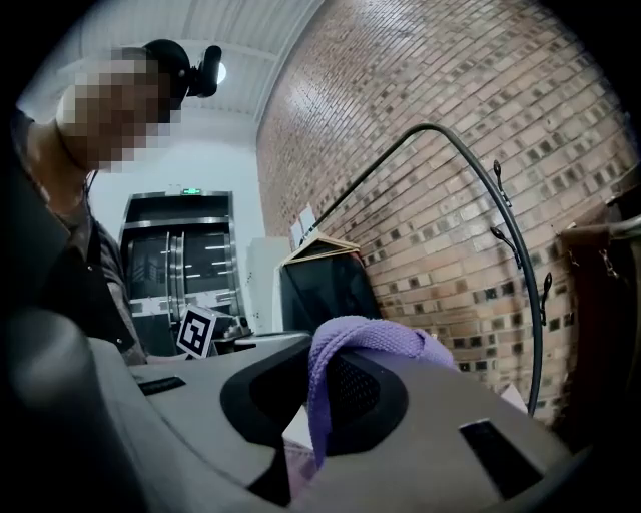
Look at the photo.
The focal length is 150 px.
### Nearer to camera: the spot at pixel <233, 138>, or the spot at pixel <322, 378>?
the spot at pixel <322, 378>

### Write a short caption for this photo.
Fisheye view beside a brick wall

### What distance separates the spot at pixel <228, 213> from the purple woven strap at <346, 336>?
roughly 111 inches

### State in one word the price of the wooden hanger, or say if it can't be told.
Unknown

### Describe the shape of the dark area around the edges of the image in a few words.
Rounded, fisheye-style vignette

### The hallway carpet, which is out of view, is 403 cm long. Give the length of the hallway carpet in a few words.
403 cm

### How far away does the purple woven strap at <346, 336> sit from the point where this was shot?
roughly 3 inches

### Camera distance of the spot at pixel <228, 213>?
roughly 91 inches

